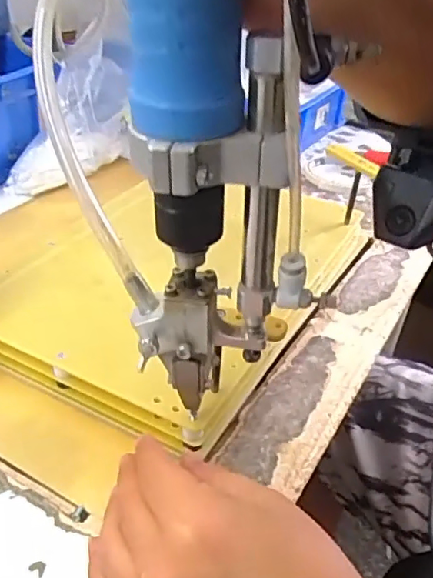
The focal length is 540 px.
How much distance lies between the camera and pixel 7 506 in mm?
269

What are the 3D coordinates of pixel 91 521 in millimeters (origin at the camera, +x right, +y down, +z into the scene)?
(-64, 120, 267)

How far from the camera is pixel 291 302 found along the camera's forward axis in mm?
228

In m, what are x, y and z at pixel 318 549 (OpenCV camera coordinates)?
(0.041, 0.106, 0.213)

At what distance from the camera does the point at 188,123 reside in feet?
0.592

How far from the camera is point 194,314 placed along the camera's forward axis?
234mm

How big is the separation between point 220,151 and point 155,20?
0.140 feet

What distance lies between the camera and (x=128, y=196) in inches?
19.00

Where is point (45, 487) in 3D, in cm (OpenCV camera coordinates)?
(-9.2, 10.8, 28.2)

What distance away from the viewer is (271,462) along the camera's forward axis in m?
0.302

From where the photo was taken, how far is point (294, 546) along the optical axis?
0.207 m

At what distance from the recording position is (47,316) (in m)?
0.348

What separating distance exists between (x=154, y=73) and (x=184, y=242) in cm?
6.6

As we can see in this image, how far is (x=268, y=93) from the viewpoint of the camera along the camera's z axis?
0.183 metres
